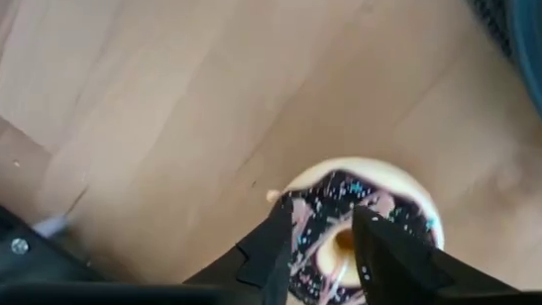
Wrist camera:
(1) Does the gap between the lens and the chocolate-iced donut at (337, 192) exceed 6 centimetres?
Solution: Yes
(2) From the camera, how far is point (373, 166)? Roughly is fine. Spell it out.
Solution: Fourteen centimetres
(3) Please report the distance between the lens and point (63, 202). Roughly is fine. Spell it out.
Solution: Twenty centimetres
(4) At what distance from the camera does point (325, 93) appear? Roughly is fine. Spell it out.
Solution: Fifteen centimetres
